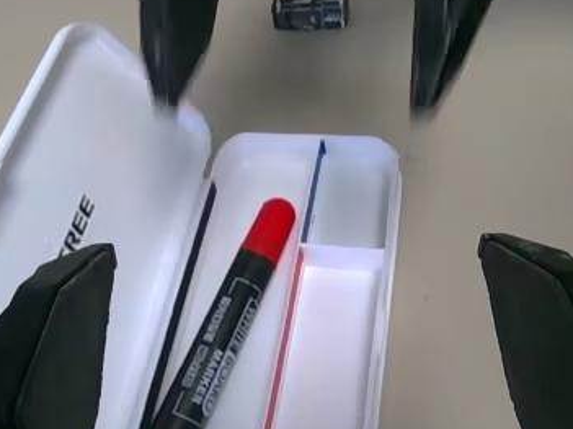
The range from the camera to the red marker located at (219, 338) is 249 millimetres.
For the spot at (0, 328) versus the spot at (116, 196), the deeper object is the spot at (116, 196).
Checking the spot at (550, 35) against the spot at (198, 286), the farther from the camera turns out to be the spot at (550, 35).
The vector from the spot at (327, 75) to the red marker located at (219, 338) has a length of 168 millimetres.
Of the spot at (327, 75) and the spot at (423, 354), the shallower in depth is the spot at (423, 354).
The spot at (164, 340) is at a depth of 256 millimetres.
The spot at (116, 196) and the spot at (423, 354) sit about 139 millimetres from each other.
